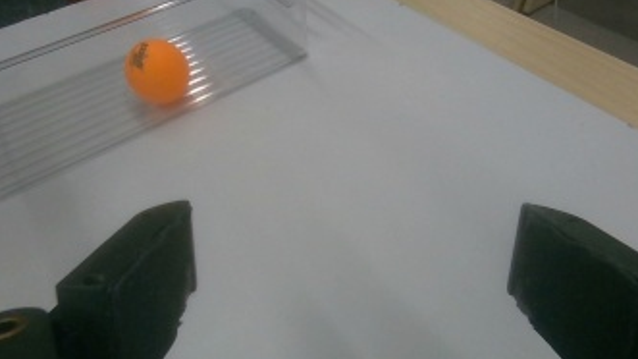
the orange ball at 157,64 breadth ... 3.7 centimetres
